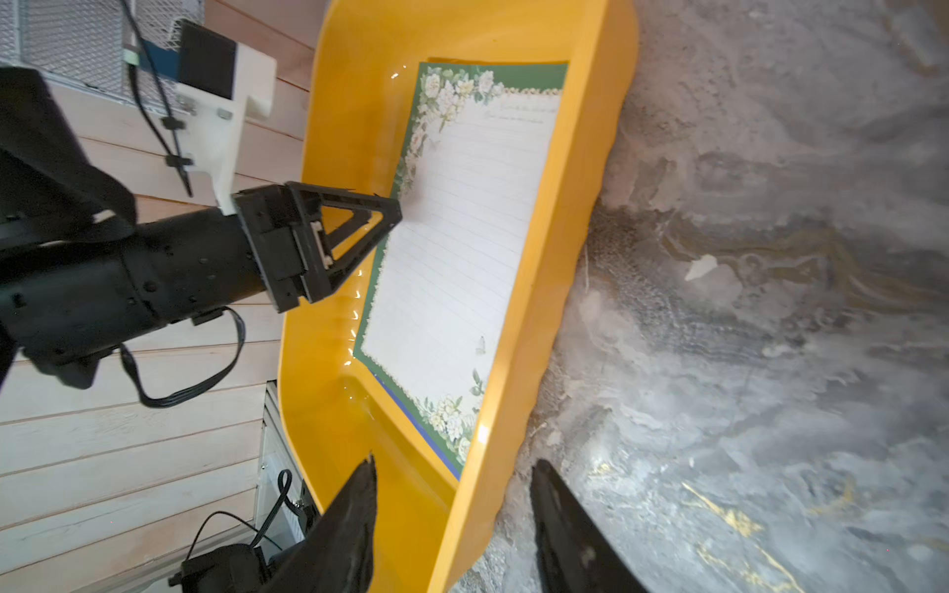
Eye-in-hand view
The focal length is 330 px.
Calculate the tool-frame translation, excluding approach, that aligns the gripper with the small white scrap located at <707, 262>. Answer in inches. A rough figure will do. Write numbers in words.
right: four inches, up: one inch

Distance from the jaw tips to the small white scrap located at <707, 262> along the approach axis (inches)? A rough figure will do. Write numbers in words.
three inches

